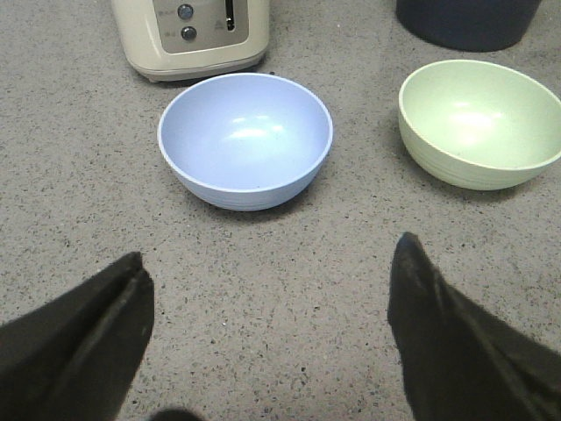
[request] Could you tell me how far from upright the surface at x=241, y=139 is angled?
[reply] Around 70°.
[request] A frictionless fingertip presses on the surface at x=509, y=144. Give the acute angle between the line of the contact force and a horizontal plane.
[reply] Around 39°.
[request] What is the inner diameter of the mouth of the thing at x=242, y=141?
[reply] Around 13 cm.
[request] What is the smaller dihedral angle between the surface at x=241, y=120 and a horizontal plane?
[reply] Around 46°.
